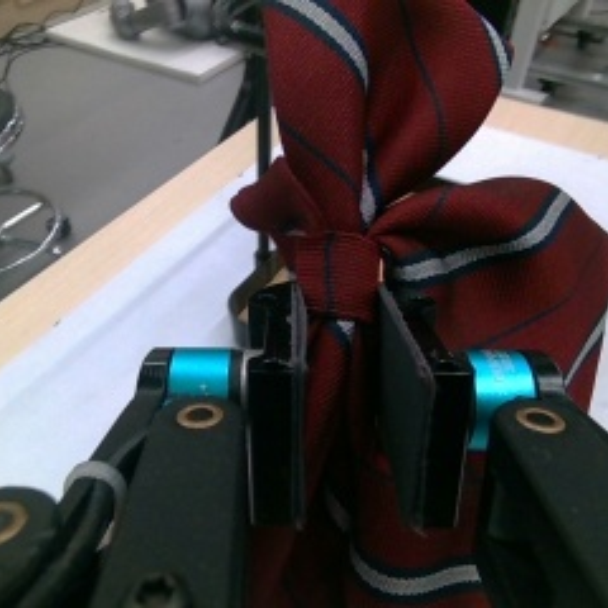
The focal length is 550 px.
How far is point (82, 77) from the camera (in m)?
2.088
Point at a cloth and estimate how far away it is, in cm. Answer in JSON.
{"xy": [386, 67], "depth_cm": 9.3}
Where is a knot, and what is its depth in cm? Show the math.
Position in the image: (338, 257)
Edge pixels: (336, 234), (336, 317)
Apparent span = 317 − 234 = 83 px
Actual span ≈ 1.4 cm
Distance = focal length × actual span ÷ apparent span = 550 × 1.4 ÷ 83 = 9.3 cm
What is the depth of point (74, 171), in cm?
164.1
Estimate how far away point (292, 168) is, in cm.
9.1
